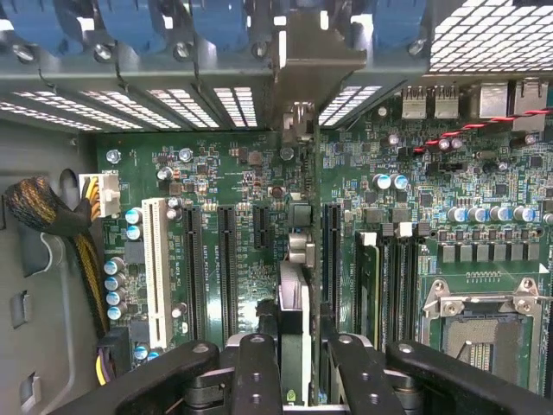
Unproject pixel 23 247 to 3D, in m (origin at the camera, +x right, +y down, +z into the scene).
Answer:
(-0.109, 0.016, 0.146)

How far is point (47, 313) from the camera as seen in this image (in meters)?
0.161

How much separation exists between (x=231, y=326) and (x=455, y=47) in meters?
0.180

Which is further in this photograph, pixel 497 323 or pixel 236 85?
pixel 497 323

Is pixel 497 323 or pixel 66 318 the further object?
pixel 497 323

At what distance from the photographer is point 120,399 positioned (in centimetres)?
7.5

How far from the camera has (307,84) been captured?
0.333ft

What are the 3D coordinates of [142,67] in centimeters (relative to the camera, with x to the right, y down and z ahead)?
(-3.5, -3.7, 8.8)

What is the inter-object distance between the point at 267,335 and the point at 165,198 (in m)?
0.114

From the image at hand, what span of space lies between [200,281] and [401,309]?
4.84 inches

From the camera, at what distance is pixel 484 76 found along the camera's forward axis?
16.2cm

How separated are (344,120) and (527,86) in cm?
9.3

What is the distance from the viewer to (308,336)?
4.88 inches

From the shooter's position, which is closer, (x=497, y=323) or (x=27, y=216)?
(x=27, y=216)

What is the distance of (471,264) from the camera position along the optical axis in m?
0.206

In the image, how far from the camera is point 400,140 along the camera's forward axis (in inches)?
7.77

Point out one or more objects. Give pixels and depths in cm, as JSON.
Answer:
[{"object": "green motherboard", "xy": [225, 173], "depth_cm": 19.8}, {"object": "gpu", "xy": [295, 311], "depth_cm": 12.5}, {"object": "processor socket", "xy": [484, 333], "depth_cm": 20.9}]

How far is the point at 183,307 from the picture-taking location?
0.662 feet
